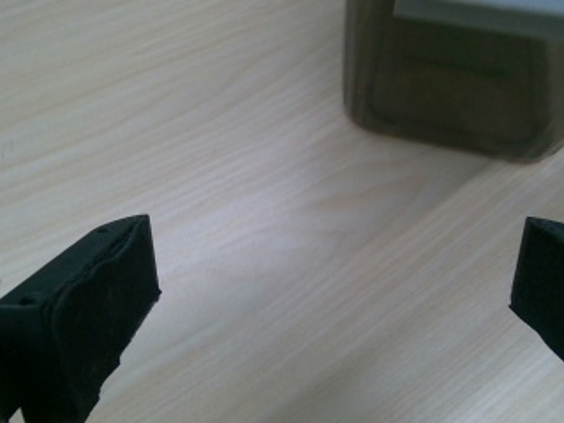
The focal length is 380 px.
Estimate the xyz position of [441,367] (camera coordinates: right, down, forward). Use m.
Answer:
(0.069, 0.068, 0.162)

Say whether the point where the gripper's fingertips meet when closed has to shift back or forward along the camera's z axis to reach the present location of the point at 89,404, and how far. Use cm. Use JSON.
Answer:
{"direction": "back", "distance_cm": 4.6}

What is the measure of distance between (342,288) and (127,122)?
0.16 meters

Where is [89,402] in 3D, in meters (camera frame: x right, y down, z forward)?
(-0.033, 0.033, 0.067)

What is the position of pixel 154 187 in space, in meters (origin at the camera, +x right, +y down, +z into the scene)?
(-0.070, -0.013, 0.213)

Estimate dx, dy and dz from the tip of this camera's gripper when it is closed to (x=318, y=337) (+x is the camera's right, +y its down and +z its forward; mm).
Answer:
(1, 49, 58)

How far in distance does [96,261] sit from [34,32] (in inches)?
11.40

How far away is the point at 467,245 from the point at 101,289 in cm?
17.3

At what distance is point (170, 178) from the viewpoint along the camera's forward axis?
0.21 metres

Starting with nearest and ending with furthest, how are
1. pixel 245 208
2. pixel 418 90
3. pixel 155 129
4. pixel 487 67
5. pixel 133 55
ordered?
pixel 487 67
pixel 418 90
pixel 245 208
pixel 155 129
pixel 133 55

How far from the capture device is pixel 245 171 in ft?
0.71

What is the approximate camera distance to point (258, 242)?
0.638ft

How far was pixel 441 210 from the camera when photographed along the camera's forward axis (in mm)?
199

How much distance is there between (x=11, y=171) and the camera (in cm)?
22.2

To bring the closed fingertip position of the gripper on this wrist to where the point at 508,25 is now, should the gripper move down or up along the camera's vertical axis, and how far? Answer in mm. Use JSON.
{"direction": "up", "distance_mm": 61}

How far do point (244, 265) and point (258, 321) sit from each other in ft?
0.09

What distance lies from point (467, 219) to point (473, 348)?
65 mm

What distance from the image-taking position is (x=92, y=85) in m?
0.25

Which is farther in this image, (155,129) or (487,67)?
(155,129)

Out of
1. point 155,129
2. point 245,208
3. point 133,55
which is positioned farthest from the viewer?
point 133,55

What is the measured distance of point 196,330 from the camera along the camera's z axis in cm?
17.5

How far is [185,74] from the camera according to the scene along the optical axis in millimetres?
255

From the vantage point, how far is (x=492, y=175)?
0.683 feet

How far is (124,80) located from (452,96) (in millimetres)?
202

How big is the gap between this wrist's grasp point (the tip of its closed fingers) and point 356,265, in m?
0.08

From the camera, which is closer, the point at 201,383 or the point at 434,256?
the point at 201,383
